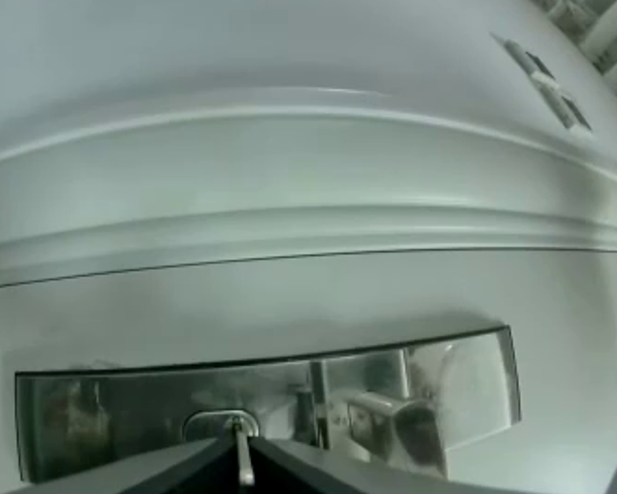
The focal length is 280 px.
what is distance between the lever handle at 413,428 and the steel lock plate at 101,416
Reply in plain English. The distance is about 0.149m.
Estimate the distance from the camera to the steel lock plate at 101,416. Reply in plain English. It's 0.101m away.
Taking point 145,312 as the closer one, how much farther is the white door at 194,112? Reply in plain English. Around 0.035m deeper.
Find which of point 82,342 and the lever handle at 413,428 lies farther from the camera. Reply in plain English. The farther one is point 82,342.
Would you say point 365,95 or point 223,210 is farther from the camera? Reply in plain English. Point 365,95 is deeper.
